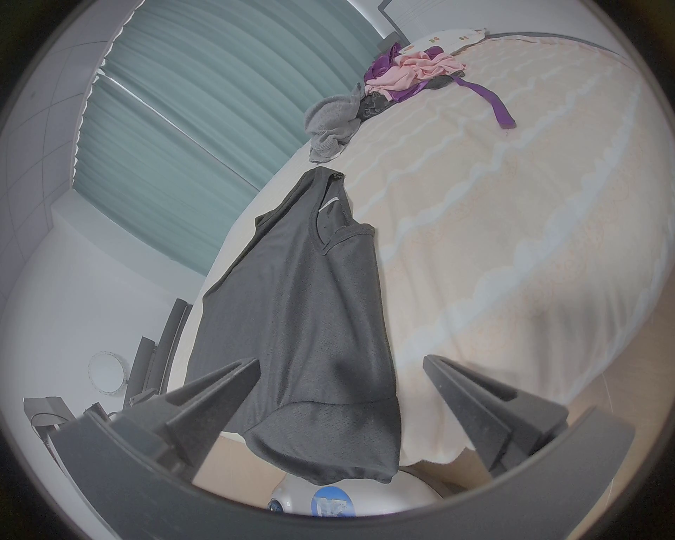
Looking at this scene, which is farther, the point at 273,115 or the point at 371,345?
the point at 273,115

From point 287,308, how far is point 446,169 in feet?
0.683

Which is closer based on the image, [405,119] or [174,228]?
[405,119]

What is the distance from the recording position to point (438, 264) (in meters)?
0.108

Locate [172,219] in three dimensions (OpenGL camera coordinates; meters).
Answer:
(-1.888, 0.576, -1.596)

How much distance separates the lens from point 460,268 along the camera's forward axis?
0.317 feet

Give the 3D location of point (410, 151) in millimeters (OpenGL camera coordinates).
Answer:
(91, 147, -191)

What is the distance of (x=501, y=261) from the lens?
0.263 feet

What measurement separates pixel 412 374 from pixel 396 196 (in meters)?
0.154

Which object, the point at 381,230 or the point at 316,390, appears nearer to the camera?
the point at 316,390

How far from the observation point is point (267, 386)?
147mm

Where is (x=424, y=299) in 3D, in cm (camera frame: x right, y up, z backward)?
(5.4, -1.8, -10.4)

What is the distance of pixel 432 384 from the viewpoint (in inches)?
3.13

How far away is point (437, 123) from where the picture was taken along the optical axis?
0.599 ft

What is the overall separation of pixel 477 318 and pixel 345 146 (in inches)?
17.41

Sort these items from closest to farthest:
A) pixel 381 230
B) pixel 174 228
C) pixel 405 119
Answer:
pixel 381 230
pixel 405 119
pixel 174 228

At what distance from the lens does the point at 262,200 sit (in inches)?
33.57

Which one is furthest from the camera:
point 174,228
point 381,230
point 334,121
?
point 174,228

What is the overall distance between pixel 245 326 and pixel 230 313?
105 mm

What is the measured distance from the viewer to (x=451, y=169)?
13.5 cm

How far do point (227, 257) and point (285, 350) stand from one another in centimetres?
67.0

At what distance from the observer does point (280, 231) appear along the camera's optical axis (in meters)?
0.328

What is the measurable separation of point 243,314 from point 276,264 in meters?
0.099
